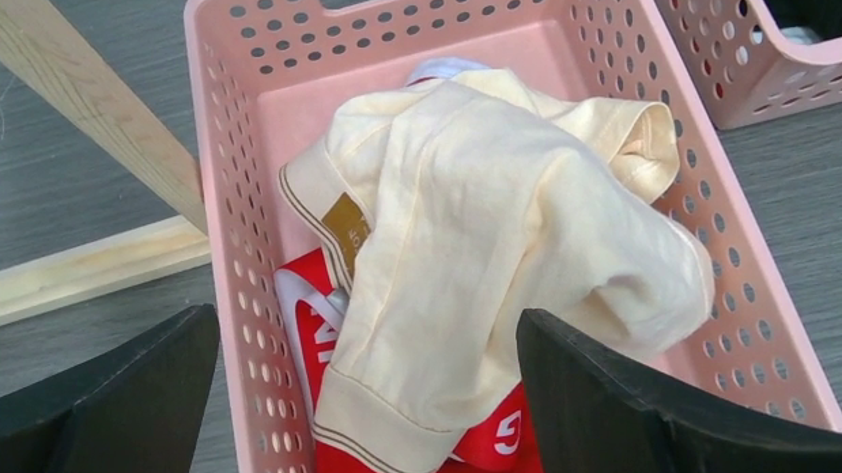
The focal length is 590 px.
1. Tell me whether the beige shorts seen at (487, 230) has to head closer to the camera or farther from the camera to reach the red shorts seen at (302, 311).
farther
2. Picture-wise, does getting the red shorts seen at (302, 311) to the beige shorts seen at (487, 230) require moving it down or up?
up
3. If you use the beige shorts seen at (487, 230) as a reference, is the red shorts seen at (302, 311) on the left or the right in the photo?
left
